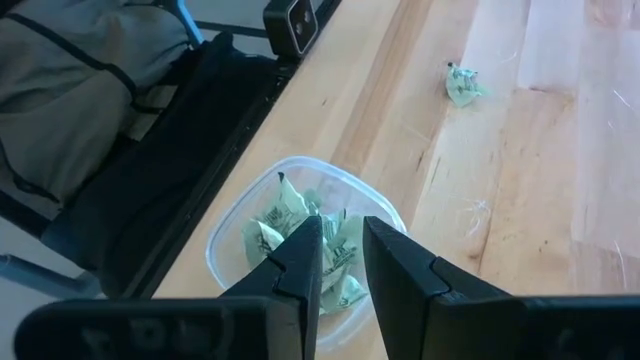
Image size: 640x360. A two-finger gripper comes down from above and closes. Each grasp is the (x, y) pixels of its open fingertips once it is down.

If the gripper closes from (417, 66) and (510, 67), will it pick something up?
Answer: No

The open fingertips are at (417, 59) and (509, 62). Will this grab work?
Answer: No

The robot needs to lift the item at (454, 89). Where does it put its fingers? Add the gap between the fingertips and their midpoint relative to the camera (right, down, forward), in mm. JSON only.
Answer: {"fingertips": [[417, 86], [507, 80]], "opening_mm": 71, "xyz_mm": [118, -78, 266]}

